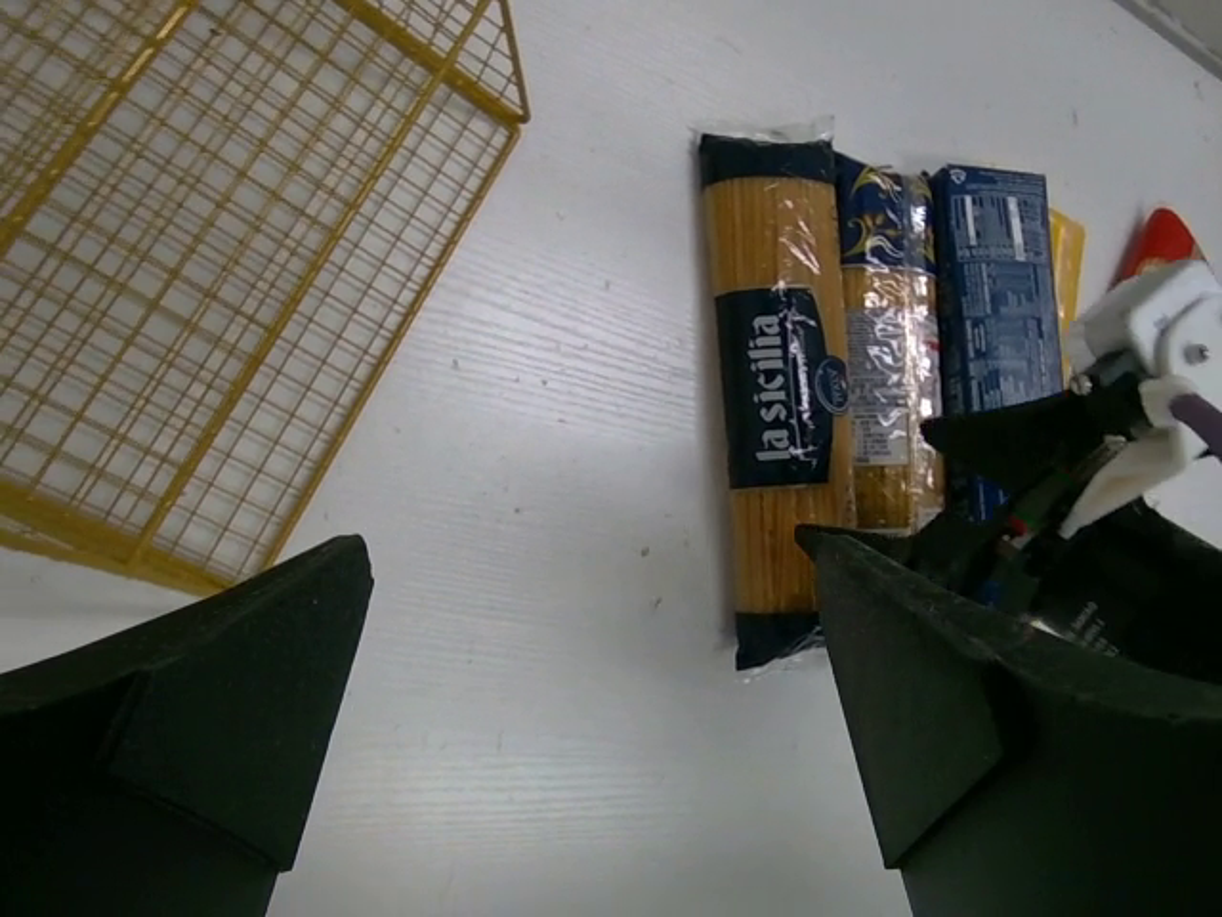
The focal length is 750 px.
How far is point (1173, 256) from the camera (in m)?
0.552
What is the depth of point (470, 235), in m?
0.352
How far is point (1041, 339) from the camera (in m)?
0.437
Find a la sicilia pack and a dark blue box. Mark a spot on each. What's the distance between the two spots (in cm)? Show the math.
La sicilia pack: at (774, 383), depth ≈ 38.4 cm
Dark blue box: at (991, 287), depth ≈ 43.8 cm
Difference in the image plane ≈ 15.4 cm
Depth difference = 43.8 - 38.4 = 5.4 cm
Distance = √(difference in the image plane² + depth difference²) = √(15.4² + 5.4²) = 16.3 cm
